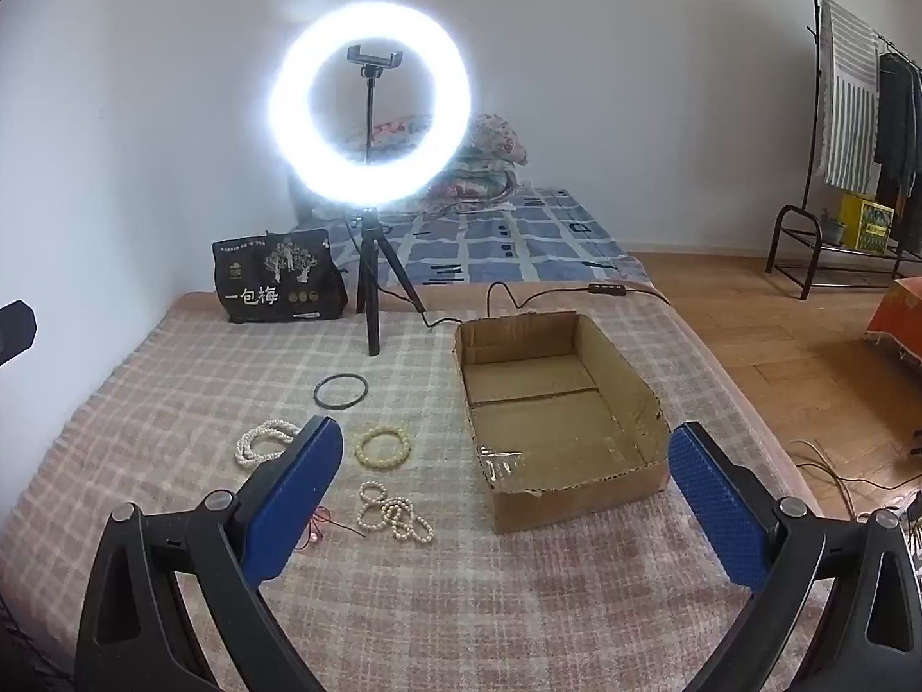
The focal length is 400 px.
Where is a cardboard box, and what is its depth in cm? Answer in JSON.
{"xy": [571, 435], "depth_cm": 39.0}
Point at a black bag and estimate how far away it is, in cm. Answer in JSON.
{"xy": [272, 276], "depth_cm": 57.6}
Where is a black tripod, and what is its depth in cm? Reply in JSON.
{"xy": [371, 67], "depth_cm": 40.4}
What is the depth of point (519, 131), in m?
1.611
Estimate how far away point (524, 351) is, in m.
0.509
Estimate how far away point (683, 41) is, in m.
1.397
